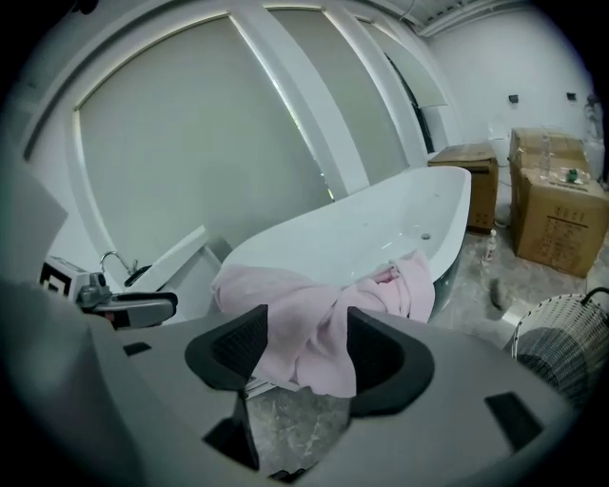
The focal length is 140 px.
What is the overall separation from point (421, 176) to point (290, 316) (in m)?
1.148

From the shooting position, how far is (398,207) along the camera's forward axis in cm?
90.0

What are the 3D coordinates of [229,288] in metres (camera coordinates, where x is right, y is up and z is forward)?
(-0.128, -0.084, 0.217)

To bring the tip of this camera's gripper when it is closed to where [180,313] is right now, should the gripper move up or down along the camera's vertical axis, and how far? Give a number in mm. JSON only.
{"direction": "down", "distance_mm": 151}

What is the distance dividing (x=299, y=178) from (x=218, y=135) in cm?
59.1

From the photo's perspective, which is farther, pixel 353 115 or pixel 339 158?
pixel 353 115

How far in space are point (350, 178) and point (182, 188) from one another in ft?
3.431

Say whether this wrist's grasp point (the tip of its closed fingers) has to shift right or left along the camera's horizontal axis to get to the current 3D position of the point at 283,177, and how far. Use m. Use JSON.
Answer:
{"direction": "left", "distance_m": 0.148}

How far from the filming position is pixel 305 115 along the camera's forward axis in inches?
28.42

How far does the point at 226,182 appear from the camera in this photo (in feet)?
2.558

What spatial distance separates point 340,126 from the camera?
29.33 inches

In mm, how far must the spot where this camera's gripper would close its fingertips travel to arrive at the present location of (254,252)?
492

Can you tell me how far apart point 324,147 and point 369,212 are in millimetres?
483

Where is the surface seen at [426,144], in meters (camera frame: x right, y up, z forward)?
(1.599, 1.261, 1.377)

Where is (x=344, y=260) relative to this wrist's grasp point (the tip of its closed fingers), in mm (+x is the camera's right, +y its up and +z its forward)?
(229, -73, 714)

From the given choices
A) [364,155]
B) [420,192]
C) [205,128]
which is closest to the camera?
[205,128]

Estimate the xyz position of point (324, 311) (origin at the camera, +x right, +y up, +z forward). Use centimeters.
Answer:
(1.6, -6.9, 12.7)

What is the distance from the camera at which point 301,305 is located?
0.439 feet

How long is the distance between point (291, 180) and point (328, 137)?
35.5cm

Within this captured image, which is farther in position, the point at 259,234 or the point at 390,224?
the point at 390,224

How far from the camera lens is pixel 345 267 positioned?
2.669ft

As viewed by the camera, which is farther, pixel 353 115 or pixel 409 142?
pixel 409 142

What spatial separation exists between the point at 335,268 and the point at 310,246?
0.192m

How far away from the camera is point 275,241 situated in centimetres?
66.9

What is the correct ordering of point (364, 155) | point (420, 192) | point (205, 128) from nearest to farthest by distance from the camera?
point (205, 128) < point (420, 192) < point (364, 155)

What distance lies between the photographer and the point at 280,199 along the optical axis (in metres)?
0.920

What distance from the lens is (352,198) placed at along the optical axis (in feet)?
2.635
